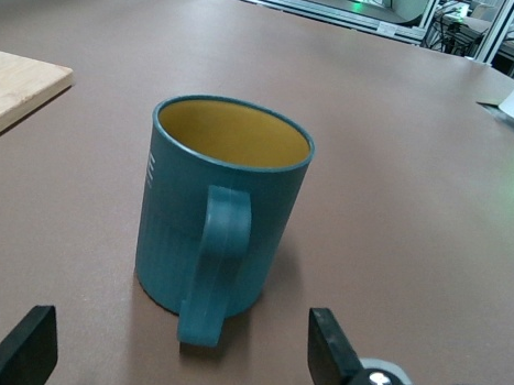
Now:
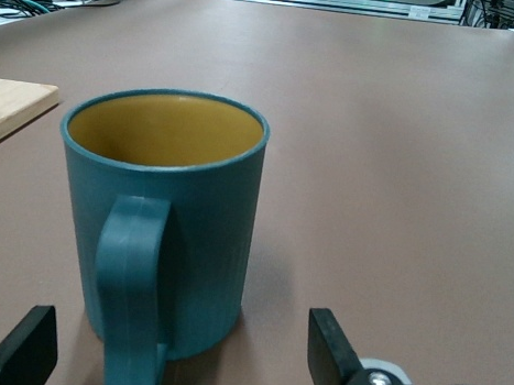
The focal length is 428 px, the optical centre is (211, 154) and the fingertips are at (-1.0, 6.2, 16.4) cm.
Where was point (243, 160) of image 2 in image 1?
[302, 167]
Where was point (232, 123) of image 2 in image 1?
[277, 133]
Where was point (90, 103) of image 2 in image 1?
[170, 102]
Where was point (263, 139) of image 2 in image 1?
[311, 152]
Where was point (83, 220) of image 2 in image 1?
[165, 202]
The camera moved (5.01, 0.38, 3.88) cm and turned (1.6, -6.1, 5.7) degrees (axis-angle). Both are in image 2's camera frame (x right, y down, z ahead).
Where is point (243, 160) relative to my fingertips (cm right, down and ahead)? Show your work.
Same point in image 1: (302, 167)
Lens distortion: small
With the camera's turn undone = (302, 167) rotated by (-1.6, 6.1, -5.7) degrees = (352, 168)
Disparity in x = 352 - 243 = 109 px
Pixels from centre = 352 - 211 = 141 px
Depth = (focal length * move right - pixels from centre * move ahead) / disparity = (428 * 5.01 - 141 * 3.88) / 109 = (2144.28 - 547.08) / 109 = 1597.2 / 109 = 14.7 cm
Right of the camera = (x - centre x) * depth / focal length = (243 - 211) * 14.7 / 428 = 1.1 cm
Down from the camera = (y - centre y) * depth / focal length = (160 - 154) * 14.7 / 428 = 0.2 cm
From the fingertips = (right, down, depth) - fingertips = (1.1, 0.2, 14.7) - (-1.0, 6.2, 16.4) = (2.1, -6.0, -1.7) cm
Between the fingers? no
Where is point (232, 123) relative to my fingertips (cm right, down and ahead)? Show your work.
Same point in image 1: (277, 133)
Lens distortion: small
With the camera's turn undone = (277, 133) rotated by (-1.6, 6.1, -5.7) degrees = (323, 136)
Disparity in x = 323 - 232 = 91 px
Pixels from centre = 323 - 211 = 112 px
Depth = (focal length * move right - pixels from centre * move ahead) / disparity = (428 * 5.01 - 112 * 3.88) / 91 = (2144.28 - 434.56) / 91 = 1709.72 / 91 = 18.8 cm
Right of the camera = (x - centre x) * depth / focal length = (232 - 211) * 18.8 / 428 = 0.9 cm
Down from the camera = (y - centre y) * depth / focal length = (123 - 154) * 18.8 / 428 = -1.4 cm
From the fingertips = (right, down, depth) - fingertips = (0.9, -1.4, 18.8) - (-1.0, 6.2, 16.4) = (1.9, -7.6, 2.4) cm
Between the fingers? no
